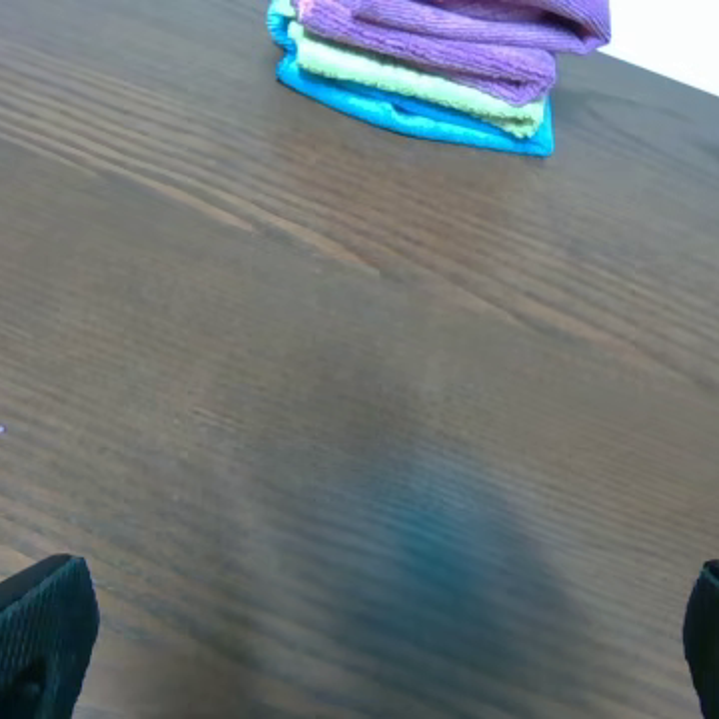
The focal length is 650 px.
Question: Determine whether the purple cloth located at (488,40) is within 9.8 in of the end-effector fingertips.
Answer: no

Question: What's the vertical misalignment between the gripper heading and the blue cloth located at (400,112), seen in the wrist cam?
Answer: 1.4 in up

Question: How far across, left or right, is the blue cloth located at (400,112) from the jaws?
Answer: 0.4 in to the right

